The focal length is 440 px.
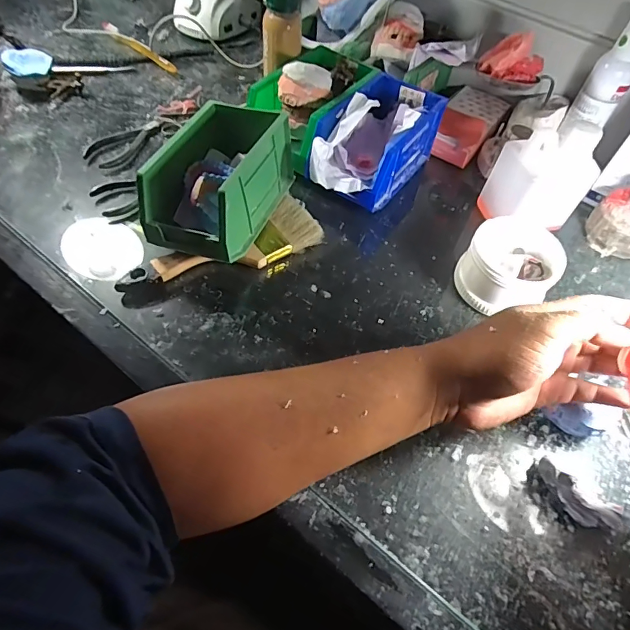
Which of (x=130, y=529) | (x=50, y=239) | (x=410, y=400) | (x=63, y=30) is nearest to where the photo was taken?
(x=130, y=529)

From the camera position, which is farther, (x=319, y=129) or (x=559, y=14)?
(x=559, y=14)

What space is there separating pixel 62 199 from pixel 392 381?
44.5 cm

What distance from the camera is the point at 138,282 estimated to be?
452 millimetres

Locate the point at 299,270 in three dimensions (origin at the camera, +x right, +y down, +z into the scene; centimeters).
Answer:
(-1.7, -4.9, 48.5)

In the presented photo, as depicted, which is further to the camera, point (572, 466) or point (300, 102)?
point (300, 102)

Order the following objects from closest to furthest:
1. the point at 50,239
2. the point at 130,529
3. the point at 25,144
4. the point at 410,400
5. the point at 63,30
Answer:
1. the point at 130,529
2. the point at 410,400
3. the point at 50,239
4. the point at 25,144
5. the point at 63,30

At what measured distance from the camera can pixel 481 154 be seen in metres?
0.610

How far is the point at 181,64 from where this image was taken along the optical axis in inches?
27.77

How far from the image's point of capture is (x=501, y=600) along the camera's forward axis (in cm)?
32.4

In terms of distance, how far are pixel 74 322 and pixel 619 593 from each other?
1.714 ft

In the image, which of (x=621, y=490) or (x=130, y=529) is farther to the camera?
(x=621, y=490)

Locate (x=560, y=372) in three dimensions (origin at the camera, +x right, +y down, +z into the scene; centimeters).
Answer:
(19.7, 4.6, 35.2)

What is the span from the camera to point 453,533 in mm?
347

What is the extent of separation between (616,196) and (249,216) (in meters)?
0.433

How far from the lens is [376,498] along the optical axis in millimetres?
359

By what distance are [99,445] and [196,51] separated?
0.684 m

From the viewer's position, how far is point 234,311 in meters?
0.448

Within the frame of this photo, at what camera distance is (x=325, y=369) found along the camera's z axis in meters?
0.325

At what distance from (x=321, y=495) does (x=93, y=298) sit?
0.964 ft

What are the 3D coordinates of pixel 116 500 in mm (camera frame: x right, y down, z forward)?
(-119, 111, 263)

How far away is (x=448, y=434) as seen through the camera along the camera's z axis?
39.3cm

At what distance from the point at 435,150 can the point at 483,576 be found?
50.1 cm
